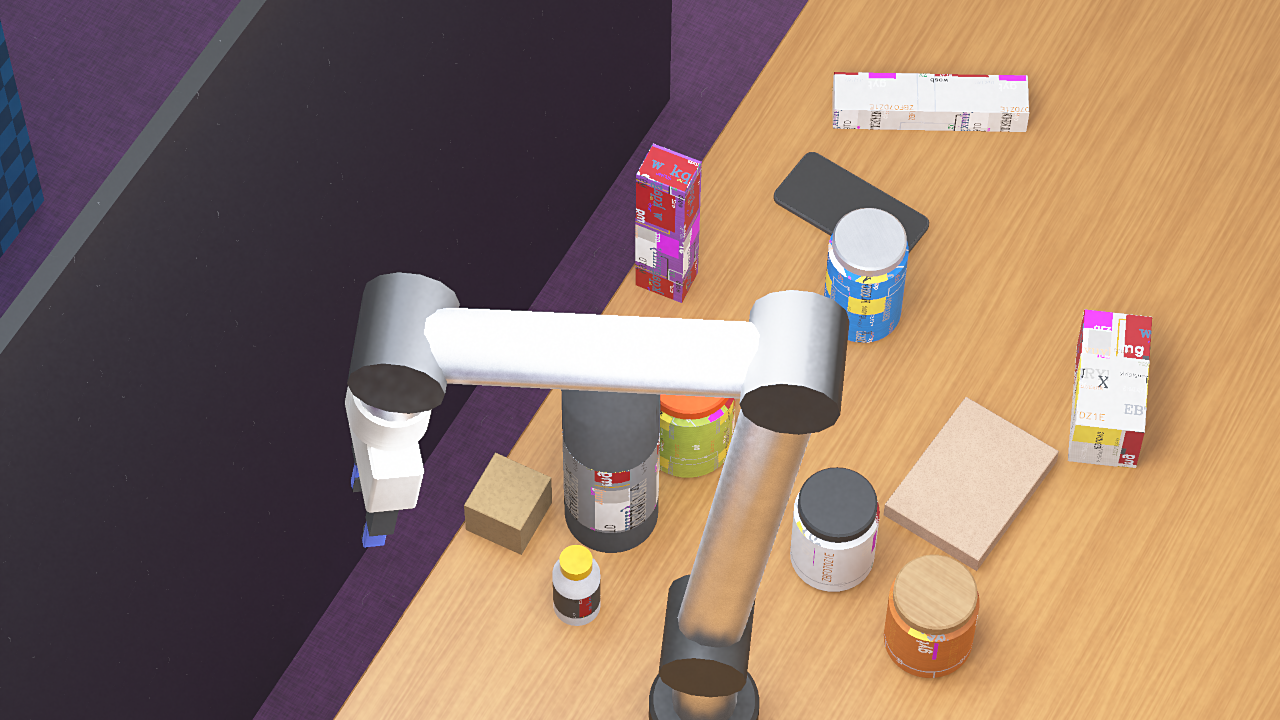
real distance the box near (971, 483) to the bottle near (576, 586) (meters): 0.39
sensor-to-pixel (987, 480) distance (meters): 3.50
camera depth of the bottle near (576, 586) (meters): 3.38
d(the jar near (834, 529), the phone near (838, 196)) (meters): 0.44
